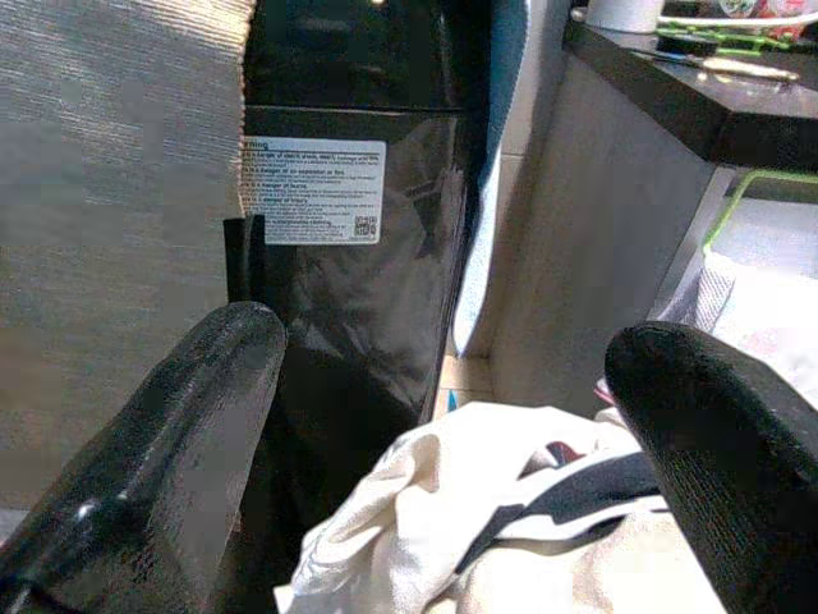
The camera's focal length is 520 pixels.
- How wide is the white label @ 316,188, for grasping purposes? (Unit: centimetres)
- 6.1 centimetres
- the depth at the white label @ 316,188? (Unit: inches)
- 8.7 inches
